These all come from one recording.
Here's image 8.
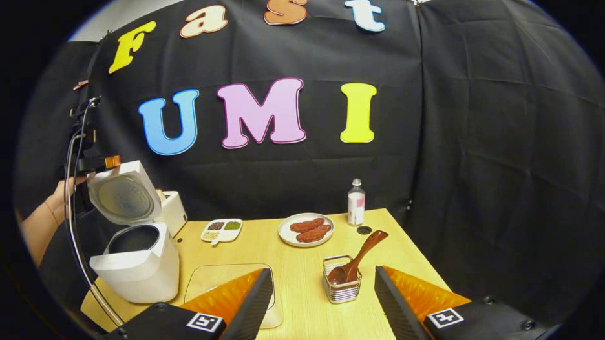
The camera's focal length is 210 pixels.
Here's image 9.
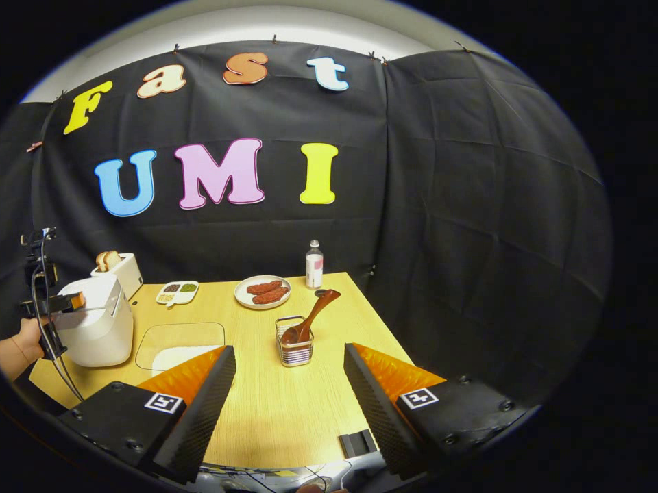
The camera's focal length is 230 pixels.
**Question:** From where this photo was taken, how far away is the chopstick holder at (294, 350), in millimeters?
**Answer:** 424

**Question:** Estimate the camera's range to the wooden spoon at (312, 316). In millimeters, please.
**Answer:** 452

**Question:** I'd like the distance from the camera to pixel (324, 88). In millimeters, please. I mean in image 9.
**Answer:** 789

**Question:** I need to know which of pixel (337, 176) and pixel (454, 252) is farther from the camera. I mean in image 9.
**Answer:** pixel (337, 176)

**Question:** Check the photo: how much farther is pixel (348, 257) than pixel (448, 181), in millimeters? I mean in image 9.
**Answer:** 307

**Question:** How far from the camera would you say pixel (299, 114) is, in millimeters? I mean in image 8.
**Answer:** 847

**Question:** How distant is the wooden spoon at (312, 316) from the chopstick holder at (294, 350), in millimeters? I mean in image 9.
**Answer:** 97

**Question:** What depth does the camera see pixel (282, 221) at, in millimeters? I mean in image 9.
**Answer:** 921

